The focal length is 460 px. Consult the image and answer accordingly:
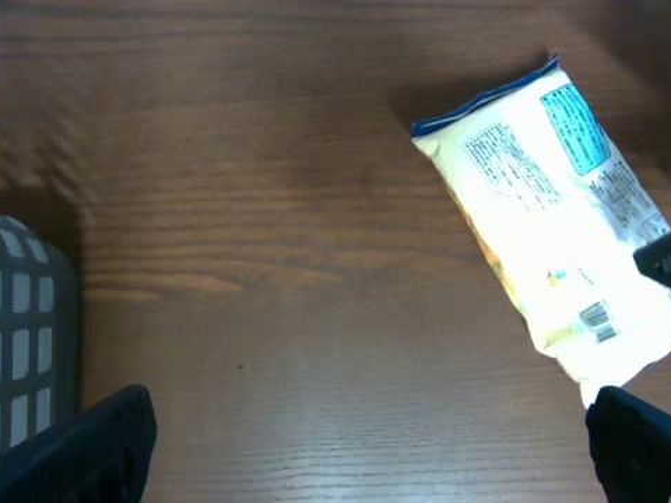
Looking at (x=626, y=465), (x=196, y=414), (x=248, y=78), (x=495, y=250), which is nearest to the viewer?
(x=626, y=465)

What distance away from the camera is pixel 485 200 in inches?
11.61

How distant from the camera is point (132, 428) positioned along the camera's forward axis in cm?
9.0

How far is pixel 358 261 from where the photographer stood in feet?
1.070

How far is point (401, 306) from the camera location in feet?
1.049

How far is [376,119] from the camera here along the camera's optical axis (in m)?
0.337

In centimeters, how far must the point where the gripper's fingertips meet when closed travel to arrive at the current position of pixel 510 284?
23.1

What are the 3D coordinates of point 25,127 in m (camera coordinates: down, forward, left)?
(-0.094, 0.360, 0.235)

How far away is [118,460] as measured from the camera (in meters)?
0.087

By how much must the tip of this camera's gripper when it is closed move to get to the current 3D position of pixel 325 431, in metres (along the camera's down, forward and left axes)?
(0.090, 0.220, 0.013)

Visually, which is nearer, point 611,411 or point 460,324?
point 611,411

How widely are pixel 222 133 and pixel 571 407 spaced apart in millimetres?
318

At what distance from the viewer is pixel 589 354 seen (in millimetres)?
289

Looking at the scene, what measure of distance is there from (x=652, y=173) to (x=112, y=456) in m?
0.369

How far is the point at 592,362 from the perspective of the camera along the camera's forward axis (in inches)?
11.40

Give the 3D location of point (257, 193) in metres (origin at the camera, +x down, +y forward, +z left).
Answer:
(-0.043, 0.338, 0.056)

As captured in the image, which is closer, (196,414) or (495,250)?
(495,250)

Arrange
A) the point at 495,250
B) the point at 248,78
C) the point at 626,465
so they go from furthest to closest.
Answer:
the point at 248,78 → the point at 495,250 → the point at 626,465

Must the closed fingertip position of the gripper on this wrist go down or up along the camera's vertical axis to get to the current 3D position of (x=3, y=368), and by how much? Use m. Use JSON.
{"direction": "down", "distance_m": 0.027}

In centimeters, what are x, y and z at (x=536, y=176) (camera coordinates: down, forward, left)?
(-5.0, 29.1, -13.3)

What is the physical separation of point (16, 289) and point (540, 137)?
32.8 cm

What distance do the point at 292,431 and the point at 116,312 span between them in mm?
152

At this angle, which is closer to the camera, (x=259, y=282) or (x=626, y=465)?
(x=626, y=465)

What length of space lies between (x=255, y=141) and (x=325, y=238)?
0.090m

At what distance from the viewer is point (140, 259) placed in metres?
0.340

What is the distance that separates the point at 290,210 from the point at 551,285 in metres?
0.188

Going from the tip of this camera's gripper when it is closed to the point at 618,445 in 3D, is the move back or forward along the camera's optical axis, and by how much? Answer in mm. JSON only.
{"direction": "back", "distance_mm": 17}
